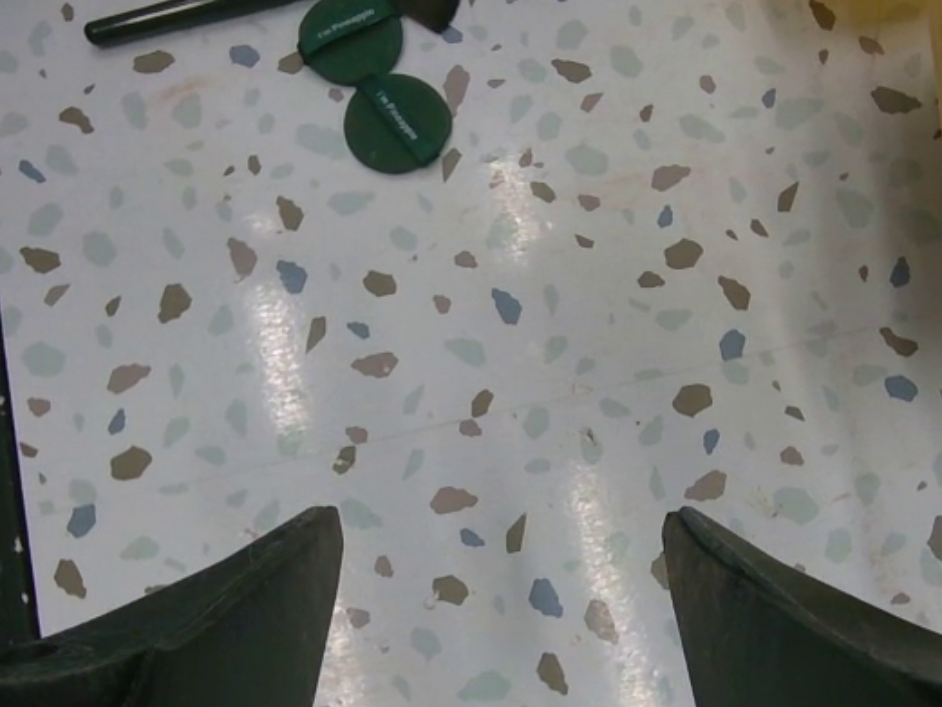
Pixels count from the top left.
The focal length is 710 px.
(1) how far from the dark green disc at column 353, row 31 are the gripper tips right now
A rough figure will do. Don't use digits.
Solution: Three hundred three millimetres
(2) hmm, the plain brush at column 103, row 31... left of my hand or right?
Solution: Left
